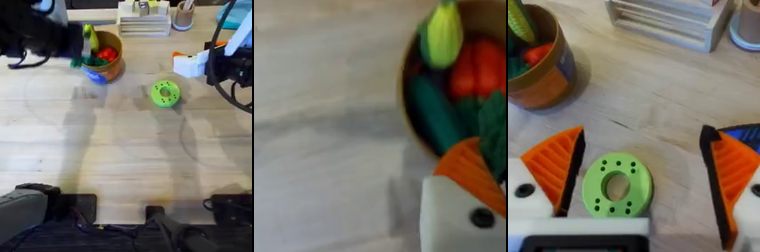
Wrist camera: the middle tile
The camera sees the spot at pixel <325, 49> at a depth of 0.364m.
The spot at pixel <409, 32> and the spot at pixel <315, 150> sit about 0.165m from each other.
The distance from the camera to the spot at pixel <409, 32> is 0.364m.
The distance from the camera to the spot at pixel <386, 44> comes out to 0.363m.
